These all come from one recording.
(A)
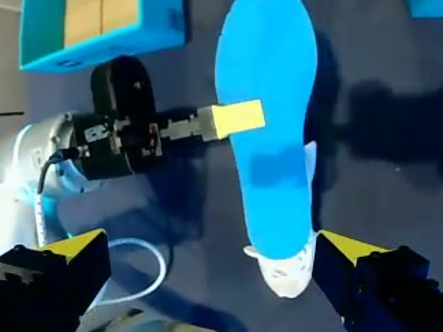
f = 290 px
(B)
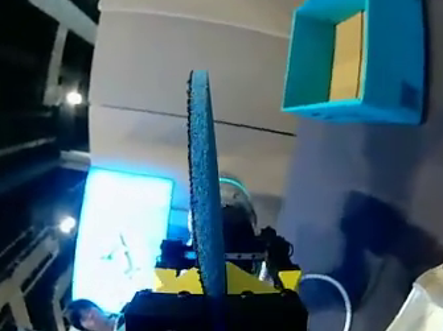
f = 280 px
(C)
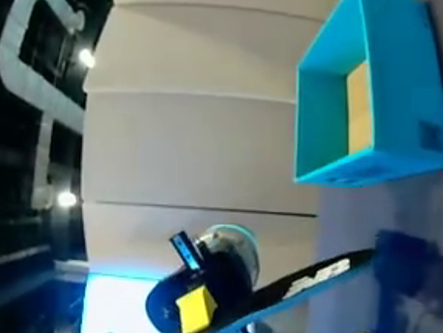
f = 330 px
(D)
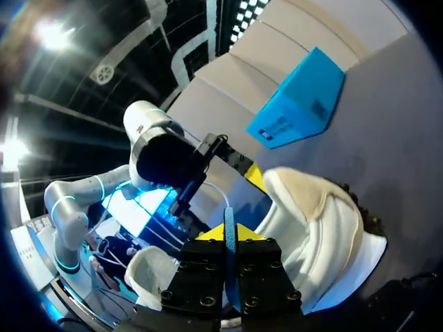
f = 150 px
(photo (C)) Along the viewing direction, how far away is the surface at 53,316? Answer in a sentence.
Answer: I'd estimate 203.7 in.
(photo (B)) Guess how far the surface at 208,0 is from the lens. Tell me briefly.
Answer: Maybe 64.2 in.
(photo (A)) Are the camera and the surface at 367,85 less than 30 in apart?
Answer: Yes
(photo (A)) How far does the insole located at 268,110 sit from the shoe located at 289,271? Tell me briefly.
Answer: Around 11.6 in, point to point.
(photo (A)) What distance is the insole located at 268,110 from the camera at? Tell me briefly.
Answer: About 9.0 in from the camera.
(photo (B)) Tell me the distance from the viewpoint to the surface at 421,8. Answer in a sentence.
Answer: It's roughly 13.9 in from the lens.
